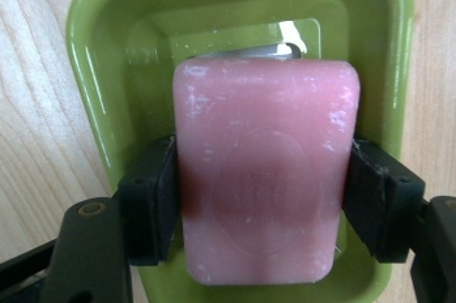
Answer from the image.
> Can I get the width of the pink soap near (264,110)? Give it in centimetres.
~4.7 centimetres
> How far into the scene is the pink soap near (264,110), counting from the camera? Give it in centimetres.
~7.3 centimetres
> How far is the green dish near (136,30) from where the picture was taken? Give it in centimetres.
~8.8 centimetres
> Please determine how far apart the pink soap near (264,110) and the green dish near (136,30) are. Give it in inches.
~1.9 inches
